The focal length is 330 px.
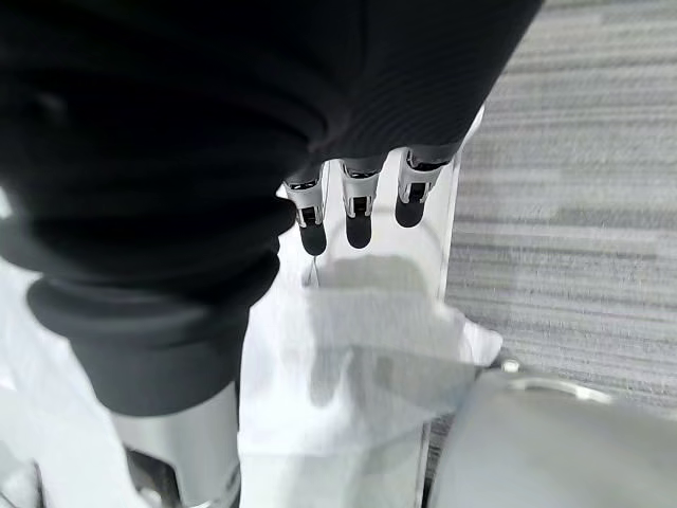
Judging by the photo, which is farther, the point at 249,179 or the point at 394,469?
the point at 394,469

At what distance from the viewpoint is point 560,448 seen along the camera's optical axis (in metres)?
0.205

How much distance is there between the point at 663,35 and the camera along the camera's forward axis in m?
0.547

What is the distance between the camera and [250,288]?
0.060 metres

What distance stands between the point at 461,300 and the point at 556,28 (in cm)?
52.5

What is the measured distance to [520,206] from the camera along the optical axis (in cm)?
61.4

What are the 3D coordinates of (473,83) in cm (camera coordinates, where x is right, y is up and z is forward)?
(3.1, 3.9, 6.9)

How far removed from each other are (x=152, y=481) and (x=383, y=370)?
0.193 m

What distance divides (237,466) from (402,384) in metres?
0.186

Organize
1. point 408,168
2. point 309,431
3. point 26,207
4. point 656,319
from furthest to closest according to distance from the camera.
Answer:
point 656,319 → point 309,431 → point 408,168 → point 26,207

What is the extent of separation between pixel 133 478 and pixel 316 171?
0.339ft

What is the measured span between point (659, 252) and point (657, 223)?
0.155 ft

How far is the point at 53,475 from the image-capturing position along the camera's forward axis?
1.110ft

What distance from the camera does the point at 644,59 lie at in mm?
557

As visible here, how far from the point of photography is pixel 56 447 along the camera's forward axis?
33.9 centimetres

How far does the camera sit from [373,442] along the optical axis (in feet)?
0.803

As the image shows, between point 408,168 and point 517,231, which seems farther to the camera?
point 517,231

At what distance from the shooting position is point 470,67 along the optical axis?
0.064 m

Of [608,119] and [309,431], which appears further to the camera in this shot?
[608,119]

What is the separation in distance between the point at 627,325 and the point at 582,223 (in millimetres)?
183

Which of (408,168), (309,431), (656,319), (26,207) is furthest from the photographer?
(656,319)

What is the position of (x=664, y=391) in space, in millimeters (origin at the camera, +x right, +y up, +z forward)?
(555, -196, 534)

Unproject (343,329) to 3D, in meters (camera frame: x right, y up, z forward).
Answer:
(0.015, -0.042, 0.234)
